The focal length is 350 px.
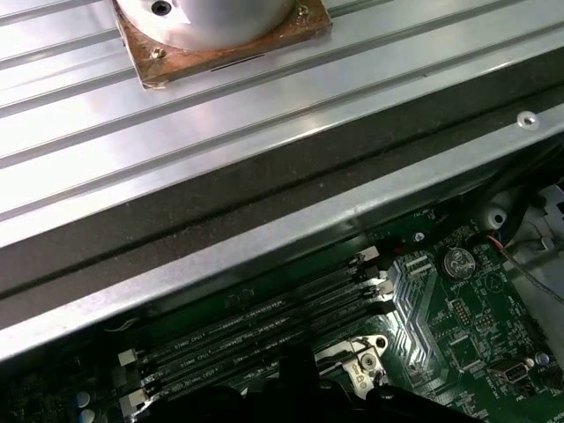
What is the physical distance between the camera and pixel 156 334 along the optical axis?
0.643 feet

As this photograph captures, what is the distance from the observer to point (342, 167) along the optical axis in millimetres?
70

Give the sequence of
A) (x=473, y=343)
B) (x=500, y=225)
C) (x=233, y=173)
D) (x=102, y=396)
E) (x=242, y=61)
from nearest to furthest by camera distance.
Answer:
(x=233, y=173) → (x=102, y=396) → (x=473, y=343) → (x=500, y=225) → (x=242, y=61)

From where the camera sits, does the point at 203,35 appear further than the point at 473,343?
Yes

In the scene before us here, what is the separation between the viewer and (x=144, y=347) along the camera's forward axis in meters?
0.193

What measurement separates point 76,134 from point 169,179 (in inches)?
3.02

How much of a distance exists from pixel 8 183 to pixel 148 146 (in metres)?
0.097

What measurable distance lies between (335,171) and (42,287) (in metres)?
0.057

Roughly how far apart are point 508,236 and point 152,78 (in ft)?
0.914

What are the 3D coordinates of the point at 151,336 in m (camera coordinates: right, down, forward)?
(-0.074, 0.068, 0.196)

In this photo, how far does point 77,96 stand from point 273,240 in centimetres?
26.3

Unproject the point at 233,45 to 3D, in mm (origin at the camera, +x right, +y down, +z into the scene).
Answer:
(-37, -130, 264)

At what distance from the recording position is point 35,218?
0.234 m

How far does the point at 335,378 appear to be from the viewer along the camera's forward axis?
0.197 meters

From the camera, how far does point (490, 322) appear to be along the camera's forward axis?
21.2 centimetres

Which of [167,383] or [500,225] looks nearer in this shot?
[167,383]

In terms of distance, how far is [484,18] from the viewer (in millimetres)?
306

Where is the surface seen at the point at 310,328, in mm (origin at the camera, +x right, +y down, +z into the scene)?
(16, 65, 202)

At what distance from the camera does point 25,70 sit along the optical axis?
0.859ft

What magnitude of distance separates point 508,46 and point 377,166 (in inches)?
12.69

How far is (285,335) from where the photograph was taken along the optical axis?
20.0 cm

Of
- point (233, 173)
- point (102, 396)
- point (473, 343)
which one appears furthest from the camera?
point (473, 343)

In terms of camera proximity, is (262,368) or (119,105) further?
(119,105)
